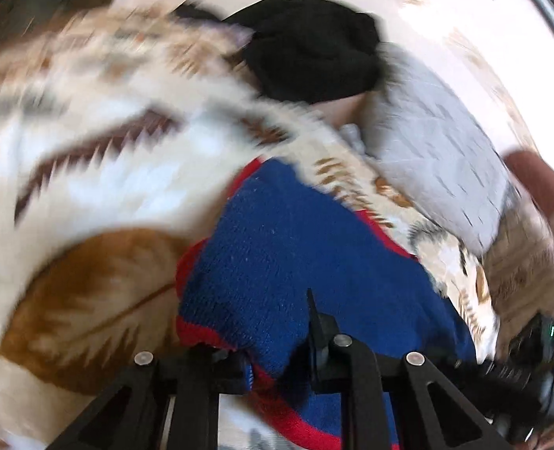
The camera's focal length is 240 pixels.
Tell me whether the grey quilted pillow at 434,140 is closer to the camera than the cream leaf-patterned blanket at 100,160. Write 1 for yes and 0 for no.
0

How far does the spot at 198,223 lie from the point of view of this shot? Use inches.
It's 7.1 in away.

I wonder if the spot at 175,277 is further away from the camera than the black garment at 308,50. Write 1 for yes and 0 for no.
0

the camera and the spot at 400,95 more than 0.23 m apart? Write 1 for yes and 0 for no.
1

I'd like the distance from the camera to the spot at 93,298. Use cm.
Approximately 10.4 cm.

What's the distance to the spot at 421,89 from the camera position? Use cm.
About 40.9 cm.

